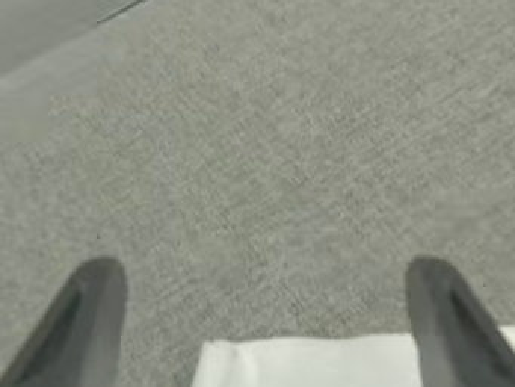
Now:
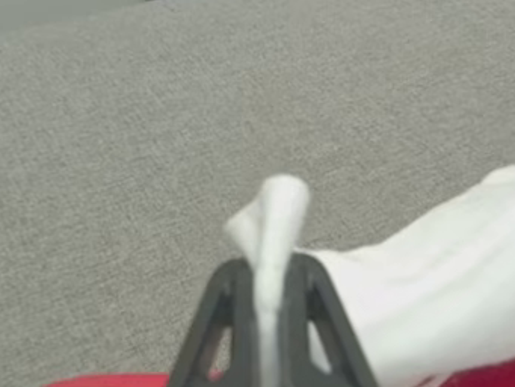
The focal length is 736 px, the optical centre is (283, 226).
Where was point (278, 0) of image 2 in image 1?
out of view
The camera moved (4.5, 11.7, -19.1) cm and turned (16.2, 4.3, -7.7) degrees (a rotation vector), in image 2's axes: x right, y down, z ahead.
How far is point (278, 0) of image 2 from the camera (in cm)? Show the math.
In image 1: out of view, so can't triangulate
Depth ≈ 39.8 cm
